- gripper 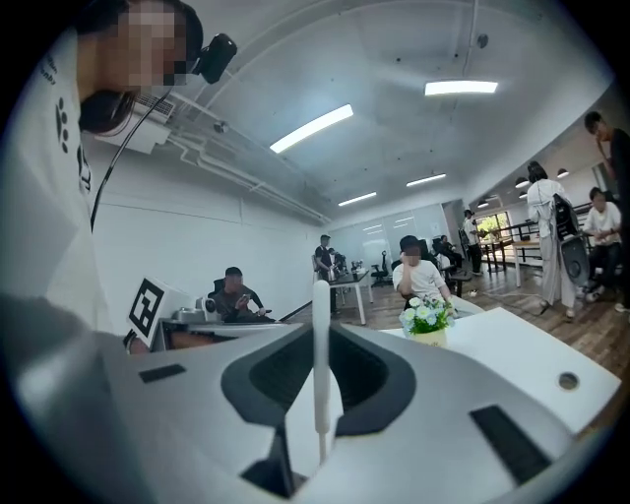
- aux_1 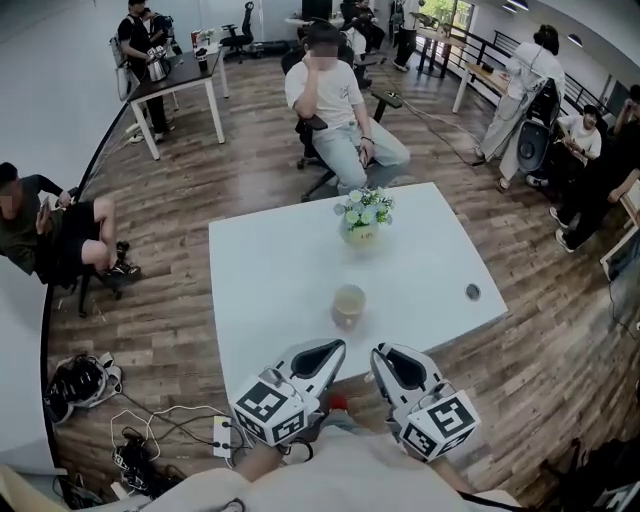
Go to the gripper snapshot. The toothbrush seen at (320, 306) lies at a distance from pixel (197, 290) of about 242 centimeters.
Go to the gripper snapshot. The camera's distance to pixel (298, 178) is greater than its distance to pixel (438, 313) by 376 centimeters.
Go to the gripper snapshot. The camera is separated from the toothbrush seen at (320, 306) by 10 centimeters.
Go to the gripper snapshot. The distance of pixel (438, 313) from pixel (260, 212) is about 338 centimeters.
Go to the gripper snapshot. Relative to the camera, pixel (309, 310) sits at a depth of 358 centimeters.
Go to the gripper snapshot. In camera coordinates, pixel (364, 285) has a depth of 466 centimeters.
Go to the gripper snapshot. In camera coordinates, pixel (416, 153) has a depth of 341 centimeters.
